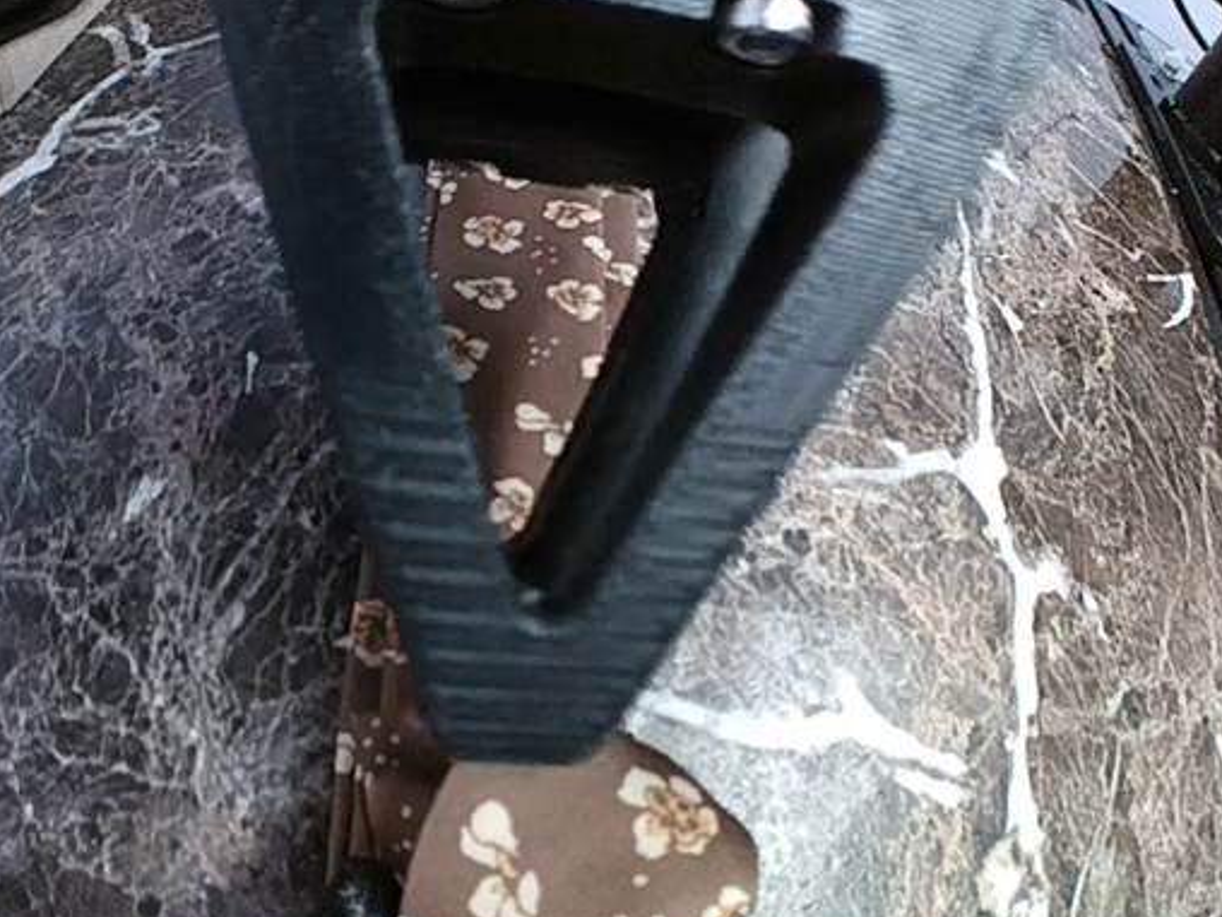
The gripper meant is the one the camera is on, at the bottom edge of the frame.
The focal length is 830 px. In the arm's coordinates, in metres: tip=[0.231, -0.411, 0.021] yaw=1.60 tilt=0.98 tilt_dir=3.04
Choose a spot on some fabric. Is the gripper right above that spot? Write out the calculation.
Fabric: pixel (554, 882)
Where the gripper would land: (514, 888)
Error right in the image ≈ -0.002 m
Error up in the image ≈ 0.000 m
Image right, in the arm's axes = (cos(yaw), sin(yaw)) = (cos(1.60), sin(1.60)) = (-0.029, 1.000)
Image up, in the arm's axes = (-sin(yaw), cos(yaw)) = (-1.000, -0.029)
Move = error right × image right + error up × image up = -0.002 × (-0.029, 1.000) + 0.000 × (-1.000, -0.029) = (0.000, -0.002) m
Goal = tip + move = (0.231, -0.411) + (0.000, -0.002) = (0.231, -0.413) m
Length of the move = √(0.000² + (-0.002)²) = 0.002 m
Lined up (within 0.02 m)? 0.002 < 0.02, so yes
